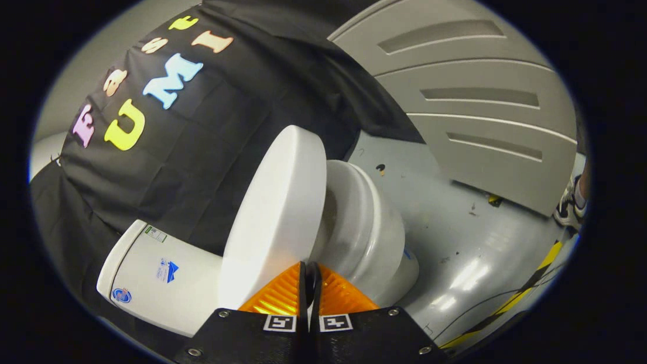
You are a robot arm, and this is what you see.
Query: Is the grey floor near (459, 241) more in the foreground than the spot at (315, 94)? (yes/no)
Result: yes
Query: Is the camera more than 0.5 meters away from the spot at (220, 199)? (yes/no)
Result: yes
Query: I'd like to know which is nearer the camera: the spot at (327, 131) or the spot at (229, 219).
Result: spot at (229, 219)
Query: Report the point-to-point distance between the spot at (202, 229) and the grey floor near (459, 241). (in meters) Just the number.
Result: 1.286
Query: Depth to the spot at (361, 114), please. (in meters) Just the number.
Result: 1.080
Query: What is the depth value of the spot at (306, 120) (meters)? Just the number.
Result: 1.109
